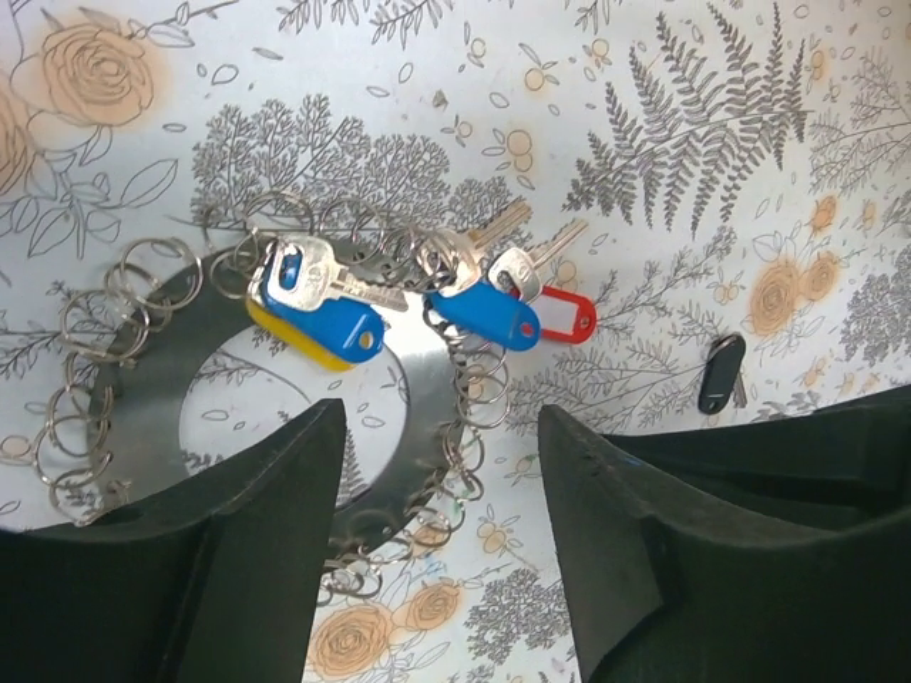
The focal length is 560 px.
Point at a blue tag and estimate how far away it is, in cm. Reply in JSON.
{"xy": [491, 313], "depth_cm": 22.0}
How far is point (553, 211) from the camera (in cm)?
23.5
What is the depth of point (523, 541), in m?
0.283
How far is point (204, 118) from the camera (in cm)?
17.0
